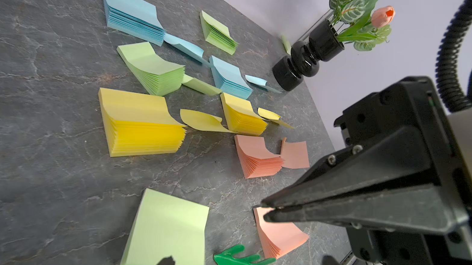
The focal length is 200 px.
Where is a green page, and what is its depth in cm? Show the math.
Position in the image: (167, 233)
Endpoints: (131, 230), (204, 252)
Apparent size = √((204 − 131)² + (252 − 230)²) = 76 px
Actual size ≈ 7.8 cm
Depth = focal length × actual size / apparent size = 200 × 7.8 / 76 = 20.5 cm
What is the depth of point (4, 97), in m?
0.18
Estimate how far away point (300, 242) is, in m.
0.32
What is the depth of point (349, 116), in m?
0.14
